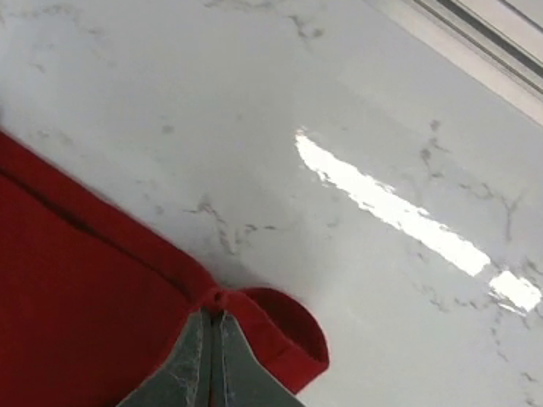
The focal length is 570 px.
**What's the camera depth reading for pixel 466,252?
(A) 21.5 centimetres
(B) 44.0 centimetres**
(A) 21.5 centimetres

**Check whether the distance from the camera to pixel 302,290 is below 10 centimetres.
(A) No
(B) Yes**
(A) No

**If I'm looking through this camera, how far away is pixel 223,278?
(A) 13.3 centimetres
(B) 21.3 centimetres**
(B) 21.3 centimetres

**Calculate the distance from pixel 150,172 to pixel 223,278.
(A) 7.1 centimetres
(B) 3.2 centimetres
(C) 10.4 centimetres
(D) 4.8 centimetres**
(D) 4.8 centimetres

**Could you check if pixel 150,172 is closer to the camera than 30 centimetres?
(A) Yes
(B) No**
(A) Yes

